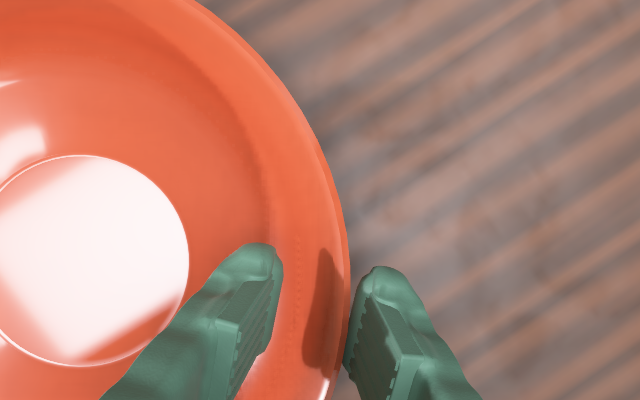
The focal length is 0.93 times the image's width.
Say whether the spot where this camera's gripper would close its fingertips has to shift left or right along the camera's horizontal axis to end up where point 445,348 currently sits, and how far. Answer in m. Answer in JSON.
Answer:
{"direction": "right", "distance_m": 0.032}

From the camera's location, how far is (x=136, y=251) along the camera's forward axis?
0.219m

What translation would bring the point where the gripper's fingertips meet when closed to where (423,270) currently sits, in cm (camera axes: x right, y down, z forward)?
(4.2, -0.4, 5.8)

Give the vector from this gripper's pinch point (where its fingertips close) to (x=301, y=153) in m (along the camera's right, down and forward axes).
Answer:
(-0.003, -0.044, -0.007)

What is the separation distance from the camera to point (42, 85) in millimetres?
205

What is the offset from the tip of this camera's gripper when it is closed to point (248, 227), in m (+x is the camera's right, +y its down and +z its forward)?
(-0.023, -0.021, 0.036)

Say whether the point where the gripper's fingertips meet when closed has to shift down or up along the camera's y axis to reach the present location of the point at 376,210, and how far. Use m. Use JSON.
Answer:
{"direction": "up", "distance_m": 0.027}

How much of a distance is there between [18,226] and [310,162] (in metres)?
0.120

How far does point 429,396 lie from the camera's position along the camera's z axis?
129mm

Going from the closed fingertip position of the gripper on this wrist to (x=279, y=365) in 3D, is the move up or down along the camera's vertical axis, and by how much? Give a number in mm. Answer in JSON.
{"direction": "down", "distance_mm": 23}

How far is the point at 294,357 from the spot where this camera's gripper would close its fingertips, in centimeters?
2.3

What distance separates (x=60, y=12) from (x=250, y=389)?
0.134 m

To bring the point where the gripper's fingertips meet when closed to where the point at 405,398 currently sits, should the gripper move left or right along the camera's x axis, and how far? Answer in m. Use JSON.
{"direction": "right", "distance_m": 0.022}

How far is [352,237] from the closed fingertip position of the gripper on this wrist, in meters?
0.060

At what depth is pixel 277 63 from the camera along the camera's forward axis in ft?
0.743

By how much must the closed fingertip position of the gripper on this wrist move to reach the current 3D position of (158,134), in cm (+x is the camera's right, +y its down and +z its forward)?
(-5.5, -5.4, 3.7)

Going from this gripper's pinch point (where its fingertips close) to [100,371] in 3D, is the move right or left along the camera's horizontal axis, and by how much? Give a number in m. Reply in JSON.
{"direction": "left", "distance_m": 0.078}

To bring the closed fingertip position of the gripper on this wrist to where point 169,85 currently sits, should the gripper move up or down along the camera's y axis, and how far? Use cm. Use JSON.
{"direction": "up", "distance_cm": 6.9}

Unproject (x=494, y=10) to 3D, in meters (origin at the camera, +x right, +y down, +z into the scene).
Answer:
(0.067, -0.073, 0.230)

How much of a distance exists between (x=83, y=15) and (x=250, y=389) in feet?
0.429
